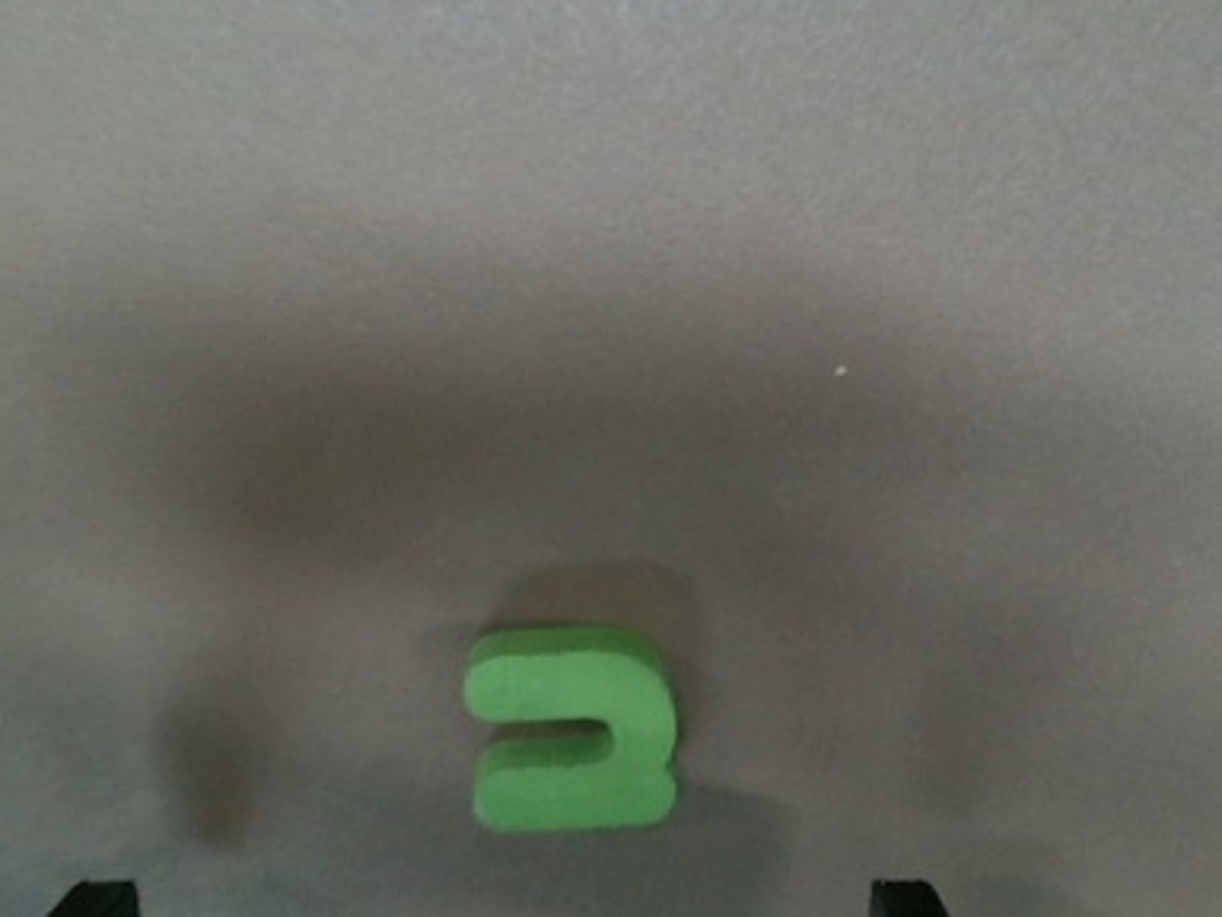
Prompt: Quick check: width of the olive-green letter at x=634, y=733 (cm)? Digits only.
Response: 2.3

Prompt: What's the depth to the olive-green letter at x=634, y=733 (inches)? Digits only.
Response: 5.7

